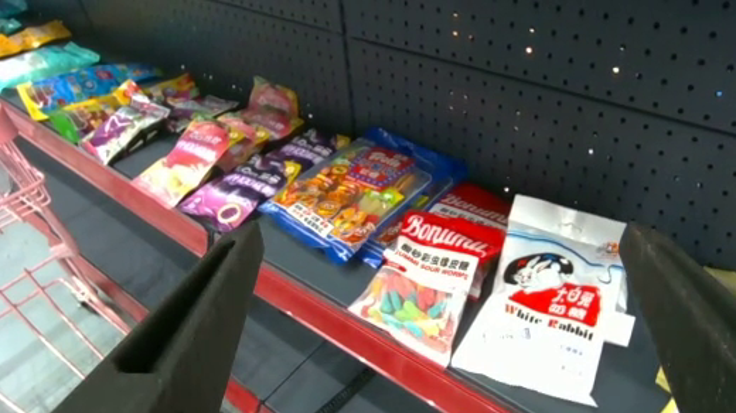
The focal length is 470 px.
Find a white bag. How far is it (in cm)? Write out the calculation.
Location: (551, 316)
Endpoints: (496, 281), (632, 325)
Span in the image = sqrt((632 - 496)^2 + (325 - 281)^2) = 143 px
Actual span: about 13.6 cm
Depth = focal length * actual span / span in the image = 470 * 13.6 / 143 = 44.7 cm
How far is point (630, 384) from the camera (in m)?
0.45
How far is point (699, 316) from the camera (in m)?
0.09
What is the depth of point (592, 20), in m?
0.47
